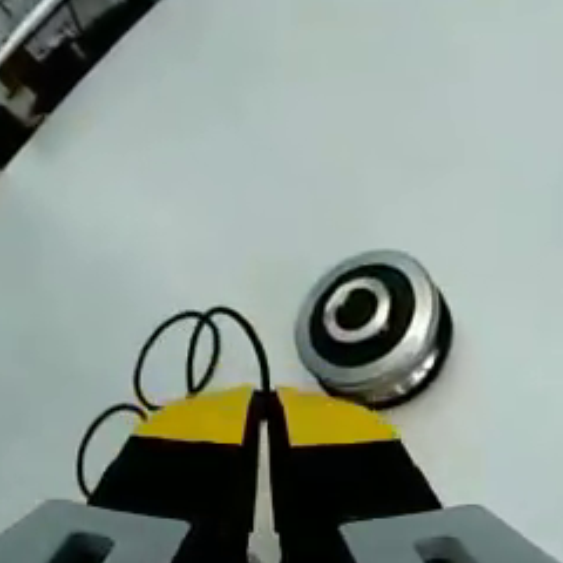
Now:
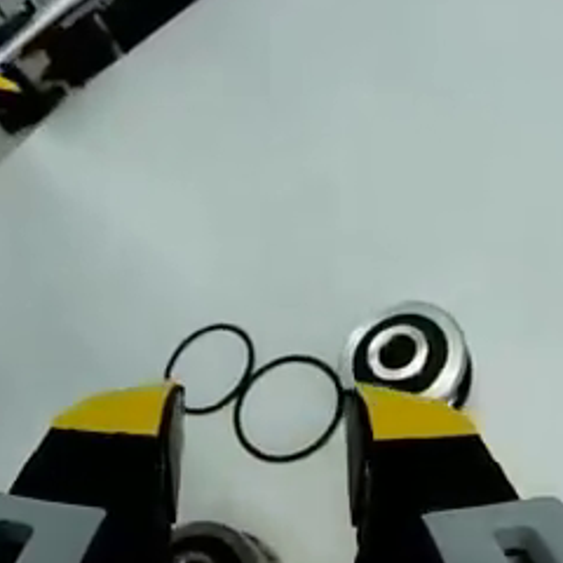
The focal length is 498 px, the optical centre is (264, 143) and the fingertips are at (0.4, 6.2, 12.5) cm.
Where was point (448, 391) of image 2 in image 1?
[420, 348]
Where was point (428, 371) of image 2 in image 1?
[393, 327]
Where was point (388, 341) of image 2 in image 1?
[345, 299]
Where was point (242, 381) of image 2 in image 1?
[210, 367]
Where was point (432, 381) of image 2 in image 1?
[399, 338]
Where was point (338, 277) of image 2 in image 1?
[307, 244]
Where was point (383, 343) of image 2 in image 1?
[340, 302]
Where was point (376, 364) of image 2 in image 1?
[333, 327]
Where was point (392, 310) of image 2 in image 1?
[350, 264]
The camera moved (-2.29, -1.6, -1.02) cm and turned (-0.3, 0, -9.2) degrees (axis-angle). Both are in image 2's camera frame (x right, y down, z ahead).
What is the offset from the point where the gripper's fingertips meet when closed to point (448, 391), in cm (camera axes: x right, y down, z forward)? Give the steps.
Match in image 1: (420, 348)
Lens distortion: too large to triangulate
Depth by eye ≈ 12.8 cm
Right of the camera ≈ 5.5 cm
Down from the camera ≈ 7.4 cm
Offset = (right, down, depth) - fingertips = (5.5, 7.4, 12.8) - (0.4, 6.2, 12.5) = (5.1, 1.2, 0.3) cm
If I closed now, would that point be between the fingertips? no
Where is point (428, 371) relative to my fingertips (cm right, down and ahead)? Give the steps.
Match in image 1: (393, 327)
Lens distortion: too large to triangulate
Depth by eye ≈ 13.4 cm
Right of the camera ≈ 5.0 cm
Down from the camera ≈ 6.9 cm
Offset = (right, down, depth) - fingertips = (5.0, 6.9, 13.4) - (0.4, 6.2, 12.5) = (4.6, 0.7, 0.9) cm
If I closed now, would that point be between the fingertips? maybe
